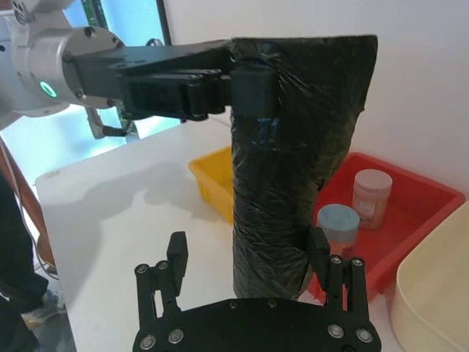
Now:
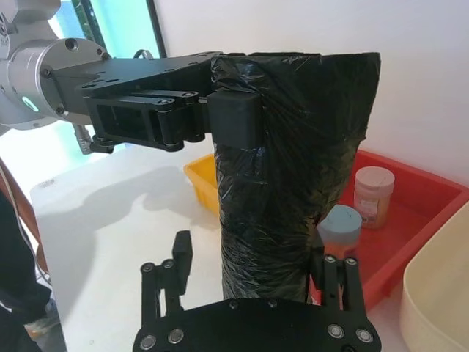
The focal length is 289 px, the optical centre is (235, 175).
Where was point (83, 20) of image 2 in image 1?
[90, 15]
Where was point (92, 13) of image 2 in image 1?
[100, 8]
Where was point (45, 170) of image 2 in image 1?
[45, 161]
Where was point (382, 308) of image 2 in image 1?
[375, 304]
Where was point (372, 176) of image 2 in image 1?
[371, 179]
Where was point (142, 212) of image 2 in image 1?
[144, 205]
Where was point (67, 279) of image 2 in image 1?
[71, 267]
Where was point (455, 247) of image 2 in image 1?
[447, 249]
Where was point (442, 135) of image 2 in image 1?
[440, 141]
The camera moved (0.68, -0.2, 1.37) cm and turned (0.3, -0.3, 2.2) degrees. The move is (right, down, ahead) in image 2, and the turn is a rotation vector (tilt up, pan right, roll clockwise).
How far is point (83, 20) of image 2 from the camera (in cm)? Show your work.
Same point in image 1: (90, 15)
Lens distortion: small
Without the rotation = (90, 15) rotated by (-0.3, 0.3, -2.2) degrees = (86, 23)
Disparity in x = 86 - 83 = 3 px, too small to triangulate
Estimated depth: about 147.1 cm
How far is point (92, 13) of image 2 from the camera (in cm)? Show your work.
Same point in image 1: (100, 8)
Lens distortion: small
Without the rotation = (100, 8) rotated by (-0.3, 0.3, -2.2) degrees = (96, 16)
Disparity in x = 96 - 92 = 4 px, too small to triangulate
Estimated depth: about 143.2 cm
